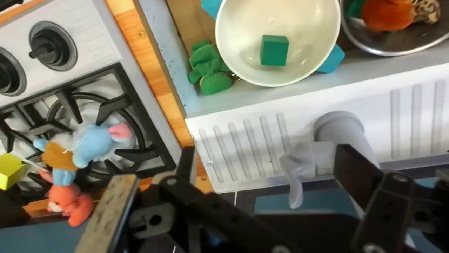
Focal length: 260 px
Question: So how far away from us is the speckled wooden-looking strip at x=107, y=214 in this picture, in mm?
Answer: 91

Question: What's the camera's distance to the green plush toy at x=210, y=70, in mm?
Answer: 333

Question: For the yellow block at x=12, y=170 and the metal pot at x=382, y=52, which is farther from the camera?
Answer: yellow block

